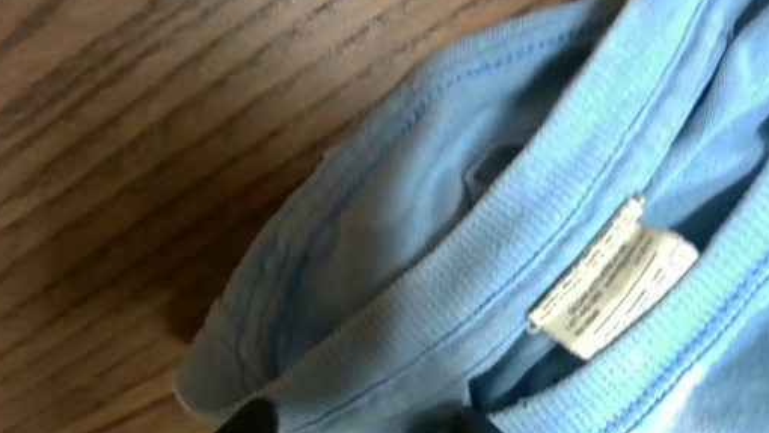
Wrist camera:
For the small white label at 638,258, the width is 1.6 cm.
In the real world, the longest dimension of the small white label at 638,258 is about 2.8 cm.
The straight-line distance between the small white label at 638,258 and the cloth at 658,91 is 3.2 cm.
